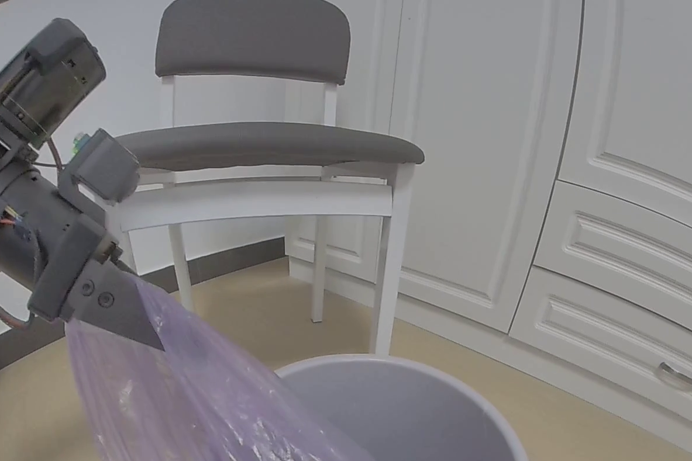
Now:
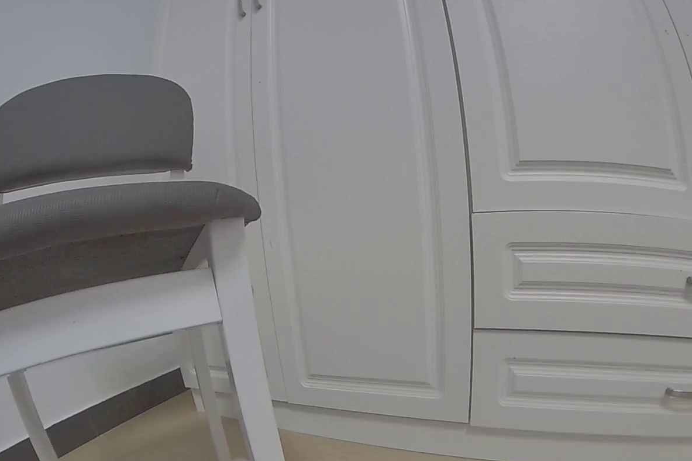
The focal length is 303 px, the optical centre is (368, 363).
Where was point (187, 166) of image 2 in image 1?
[340, 81]
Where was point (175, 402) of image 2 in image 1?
[273, 265]
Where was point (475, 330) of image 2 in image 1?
[532, 266]
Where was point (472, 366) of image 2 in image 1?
[523, 291]
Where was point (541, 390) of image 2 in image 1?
[568, 326]
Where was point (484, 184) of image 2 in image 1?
[571, 161]
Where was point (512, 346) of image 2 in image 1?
[556, 286]
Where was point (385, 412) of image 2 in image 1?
[448, 308]
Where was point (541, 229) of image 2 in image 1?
[604, 208]
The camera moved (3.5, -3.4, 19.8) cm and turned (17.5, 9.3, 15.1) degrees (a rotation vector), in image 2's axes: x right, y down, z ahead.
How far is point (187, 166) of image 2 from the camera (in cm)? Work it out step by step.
Same point in image 1: (340, 81)
Lens distortion: too large to triangulate
Estimated depth ~ 41.7 cm
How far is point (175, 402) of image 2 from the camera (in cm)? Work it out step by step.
Same point in image 1: (273, 265)
Lens distortion: too large to triangulate
Estimated depth ~ 94.1 cm
